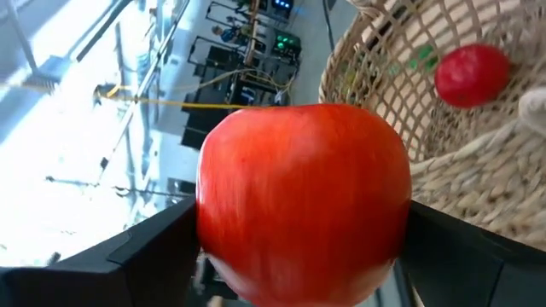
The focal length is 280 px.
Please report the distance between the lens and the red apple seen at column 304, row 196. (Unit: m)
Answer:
About 0.070 metres.
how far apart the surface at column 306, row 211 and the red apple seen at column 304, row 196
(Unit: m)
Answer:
About 0.004 metres.
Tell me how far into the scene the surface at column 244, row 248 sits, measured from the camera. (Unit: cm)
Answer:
About 7.5 centimetres.
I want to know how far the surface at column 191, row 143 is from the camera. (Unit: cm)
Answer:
About 500.3 centimetres.
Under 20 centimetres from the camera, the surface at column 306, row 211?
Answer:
Yes.
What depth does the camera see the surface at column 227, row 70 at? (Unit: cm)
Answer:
About 497.2 centimetres.
